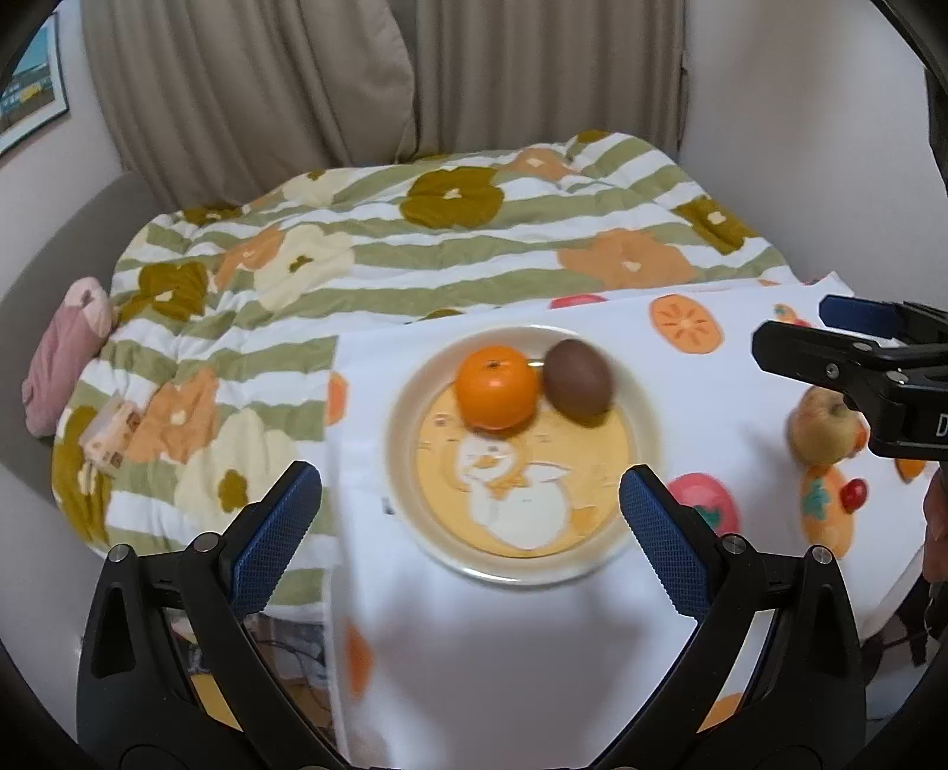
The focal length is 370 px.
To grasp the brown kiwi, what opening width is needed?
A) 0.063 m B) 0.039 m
A
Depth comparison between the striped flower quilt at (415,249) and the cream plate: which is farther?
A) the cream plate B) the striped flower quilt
B
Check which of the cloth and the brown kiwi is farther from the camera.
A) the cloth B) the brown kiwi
B
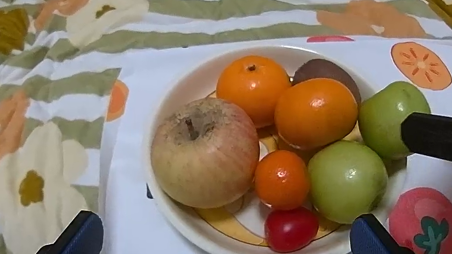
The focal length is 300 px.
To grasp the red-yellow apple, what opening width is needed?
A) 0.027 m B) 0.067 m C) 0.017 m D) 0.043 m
B
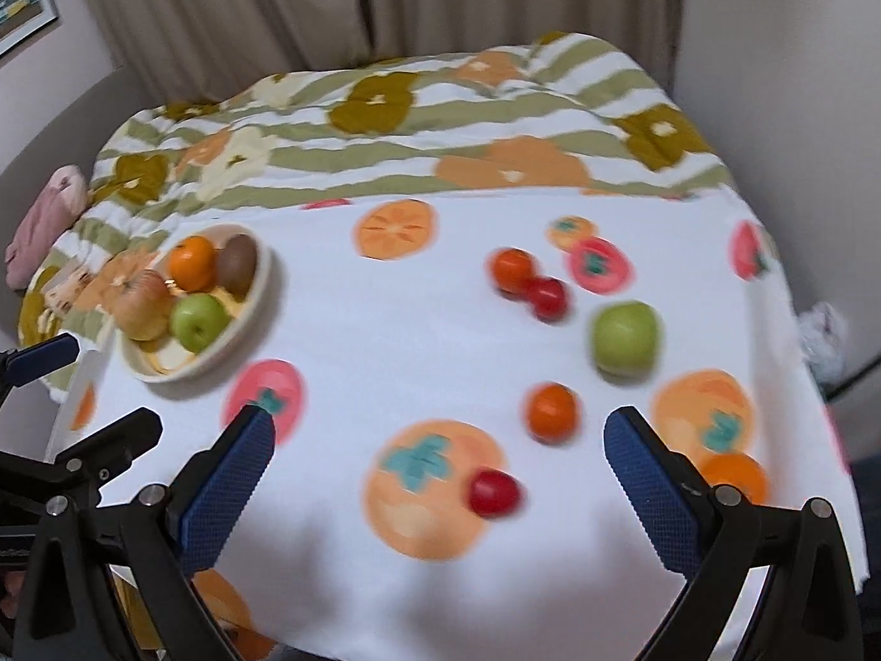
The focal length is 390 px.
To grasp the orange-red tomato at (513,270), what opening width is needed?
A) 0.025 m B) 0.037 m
B
